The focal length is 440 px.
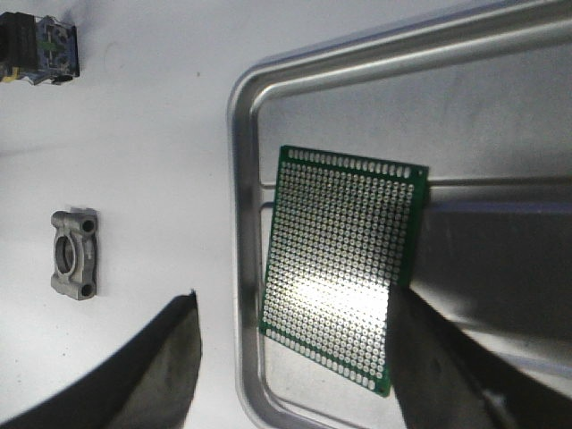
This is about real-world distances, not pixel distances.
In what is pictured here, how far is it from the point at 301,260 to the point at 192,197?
0.240 feet

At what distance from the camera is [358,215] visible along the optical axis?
0.155 metres

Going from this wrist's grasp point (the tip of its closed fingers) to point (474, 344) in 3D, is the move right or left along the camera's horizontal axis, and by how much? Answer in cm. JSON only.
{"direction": "right", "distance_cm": 3.3}

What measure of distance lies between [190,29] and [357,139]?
0.109 m

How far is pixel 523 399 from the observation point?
6.6cm

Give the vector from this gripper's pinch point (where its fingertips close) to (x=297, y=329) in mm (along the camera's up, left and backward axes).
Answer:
(-18, -2, -59)

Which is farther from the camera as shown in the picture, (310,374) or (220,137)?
(220,137)

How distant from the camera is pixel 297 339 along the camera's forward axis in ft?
0.575

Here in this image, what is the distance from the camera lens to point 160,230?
23.5 cm

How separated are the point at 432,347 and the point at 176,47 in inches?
7.43

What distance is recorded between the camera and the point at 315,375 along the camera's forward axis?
0.172 m

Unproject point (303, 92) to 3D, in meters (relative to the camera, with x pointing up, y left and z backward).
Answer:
(0.043, -0.008, -0.168)

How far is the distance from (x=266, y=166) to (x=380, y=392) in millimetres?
95

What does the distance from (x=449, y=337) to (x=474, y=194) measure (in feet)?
0.192

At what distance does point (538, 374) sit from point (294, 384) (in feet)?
0.297

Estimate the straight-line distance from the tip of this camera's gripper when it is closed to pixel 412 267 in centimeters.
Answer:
4.9

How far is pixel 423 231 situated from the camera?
0.141m

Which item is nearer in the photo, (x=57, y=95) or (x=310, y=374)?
(x=310, y=374)

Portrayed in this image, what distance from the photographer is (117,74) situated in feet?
0.830

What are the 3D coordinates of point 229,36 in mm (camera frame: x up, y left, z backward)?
(74, 24, -195)

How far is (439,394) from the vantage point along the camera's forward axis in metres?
0.082

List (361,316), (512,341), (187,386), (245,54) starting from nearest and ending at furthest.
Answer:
(187,386) < (512,341) < (361,316) < (245,54)

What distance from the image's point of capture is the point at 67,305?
307mm

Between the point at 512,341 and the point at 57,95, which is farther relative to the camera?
the point at 57,95

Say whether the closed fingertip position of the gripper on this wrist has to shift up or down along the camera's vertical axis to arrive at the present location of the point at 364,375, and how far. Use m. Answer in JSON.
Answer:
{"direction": "down", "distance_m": 0.029}

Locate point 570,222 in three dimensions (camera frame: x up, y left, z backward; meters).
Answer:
(-0.005, -0.075, -0.116)

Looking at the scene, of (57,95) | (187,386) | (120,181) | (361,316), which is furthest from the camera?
(57,95)
